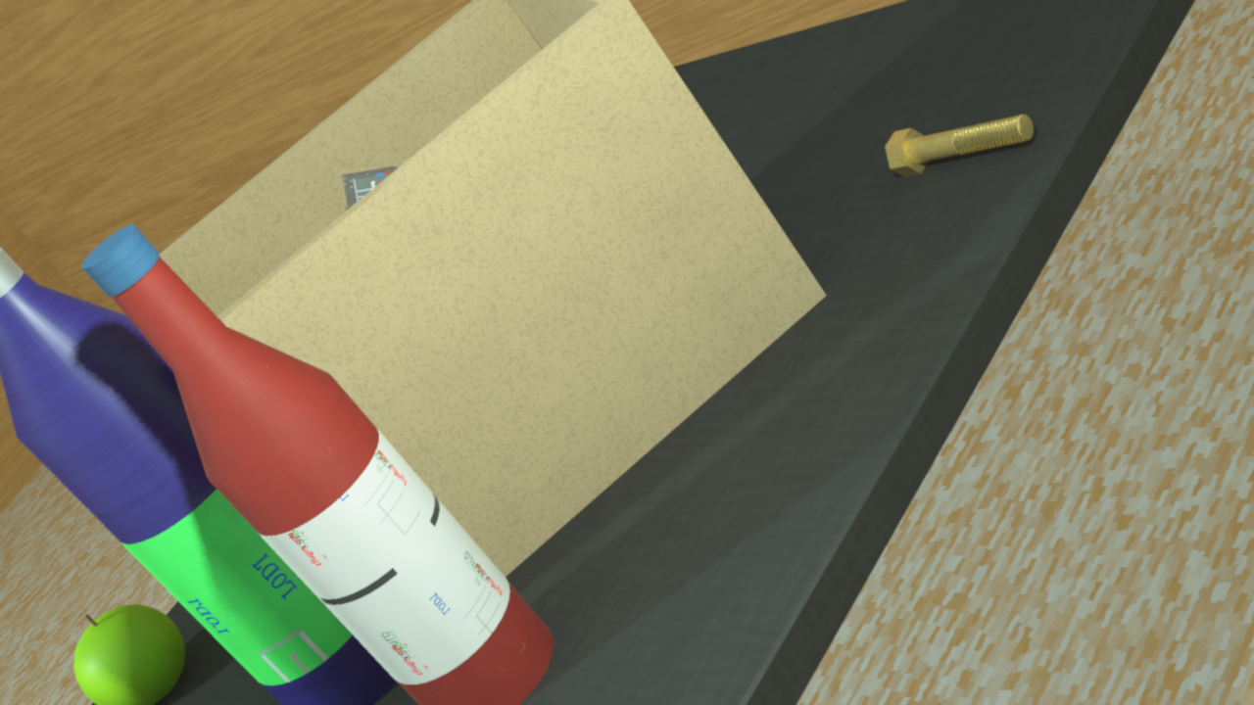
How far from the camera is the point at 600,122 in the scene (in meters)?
0.927

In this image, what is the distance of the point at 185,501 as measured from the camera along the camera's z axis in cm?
87.9

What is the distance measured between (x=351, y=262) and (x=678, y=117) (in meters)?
0.198

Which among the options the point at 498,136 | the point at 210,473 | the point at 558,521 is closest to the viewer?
the point at 210,473

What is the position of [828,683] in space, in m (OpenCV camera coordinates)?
(0.258, 0.425, 2.196)

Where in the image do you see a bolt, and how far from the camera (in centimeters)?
(951, 143), 102.6 centimeters

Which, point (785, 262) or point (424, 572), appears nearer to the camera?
point (424, 572)

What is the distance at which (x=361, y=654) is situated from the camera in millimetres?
939

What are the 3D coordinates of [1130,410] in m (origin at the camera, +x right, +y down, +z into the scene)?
(0.665, 0.077, 2.267)

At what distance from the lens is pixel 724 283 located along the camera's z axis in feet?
3.213

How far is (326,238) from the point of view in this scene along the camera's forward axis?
885 mm

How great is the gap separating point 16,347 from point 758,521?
381mm

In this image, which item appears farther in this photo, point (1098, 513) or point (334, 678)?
point (1098, 513)

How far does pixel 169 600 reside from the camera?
3.586 meters

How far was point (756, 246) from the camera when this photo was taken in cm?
98.2

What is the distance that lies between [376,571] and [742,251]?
0.294 m

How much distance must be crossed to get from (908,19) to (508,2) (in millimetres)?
327

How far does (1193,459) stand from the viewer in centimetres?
212.4
